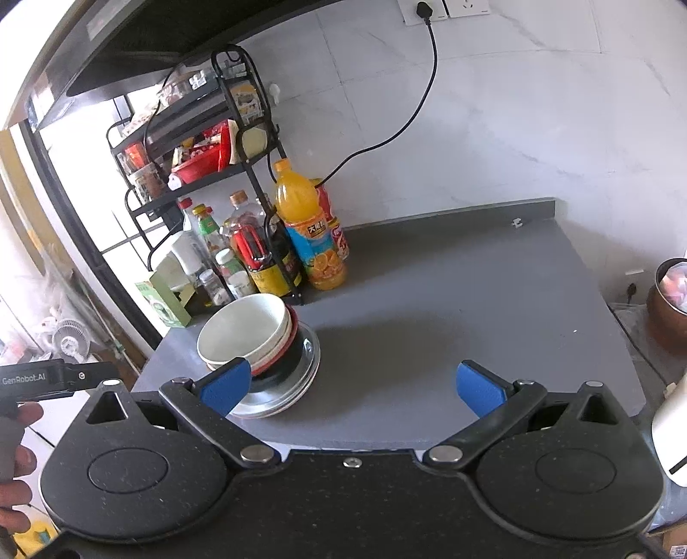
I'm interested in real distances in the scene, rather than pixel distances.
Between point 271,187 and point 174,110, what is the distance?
0.298 m

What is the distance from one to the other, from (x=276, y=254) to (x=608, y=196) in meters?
0.792

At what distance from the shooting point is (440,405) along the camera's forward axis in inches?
15.49

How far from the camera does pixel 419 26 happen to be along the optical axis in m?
0.453

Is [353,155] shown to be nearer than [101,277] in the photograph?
Yes

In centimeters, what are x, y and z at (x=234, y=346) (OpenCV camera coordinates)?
(-19.0, 10.3, 48.2)

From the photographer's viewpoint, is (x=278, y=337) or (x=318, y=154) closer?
(x=278, y=337)

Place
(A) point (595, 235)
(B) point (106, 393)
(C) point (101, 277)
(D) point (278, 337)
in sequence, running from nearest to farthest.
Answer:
(B) point (106, 393), (D) point (278, 337), (A) point (595, 235), (C) point (101, 277)

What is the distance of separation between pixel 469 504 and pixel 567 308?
20.49 inches

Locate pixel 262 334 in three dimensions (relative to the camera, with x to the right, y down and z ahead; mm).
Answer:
(-146, 84, 499)

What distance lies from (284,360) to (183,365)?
34.3cm

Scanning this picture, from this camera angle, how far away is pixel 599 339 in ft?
1.213

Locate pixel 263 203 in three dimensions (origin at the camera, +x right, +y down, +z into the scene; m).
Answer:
(-0.166, -0.149, 0.570)

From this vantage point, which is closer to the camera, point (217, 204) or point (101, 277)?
point (217, 204)

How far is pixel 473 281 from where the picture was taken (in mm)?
563

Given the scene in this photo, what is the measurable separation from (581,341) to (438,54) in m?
0.570

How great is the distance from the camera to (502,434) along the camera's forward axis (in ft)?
0.199

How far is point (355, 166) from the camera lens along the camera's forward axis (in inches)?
26.60

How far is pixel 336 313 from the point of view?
0.610 m

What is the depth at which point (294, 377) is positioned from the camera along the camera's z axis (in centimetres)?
44.3

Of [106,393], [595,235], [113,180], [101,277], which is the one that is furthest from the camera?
[101,277]

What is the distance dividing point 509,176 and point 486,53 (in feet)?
0.913

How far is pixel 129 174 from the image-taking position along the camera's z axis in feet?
2.105
